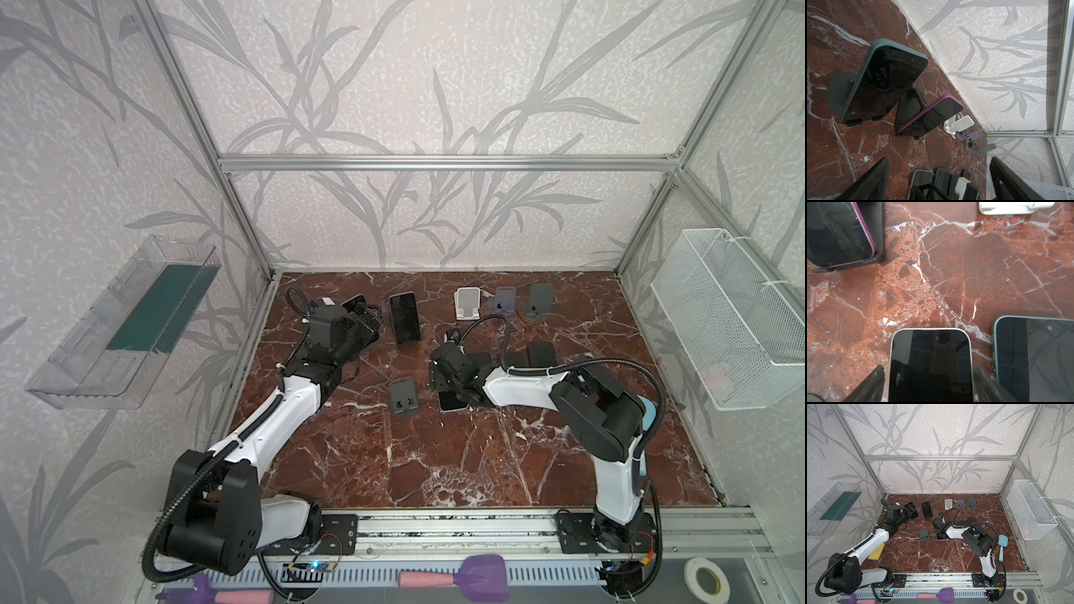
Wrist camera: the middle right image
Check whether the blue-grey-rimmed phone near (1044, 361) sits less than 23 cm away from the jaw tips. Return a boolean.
true

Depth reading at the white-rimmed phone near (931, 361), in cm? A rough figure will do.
10 cm

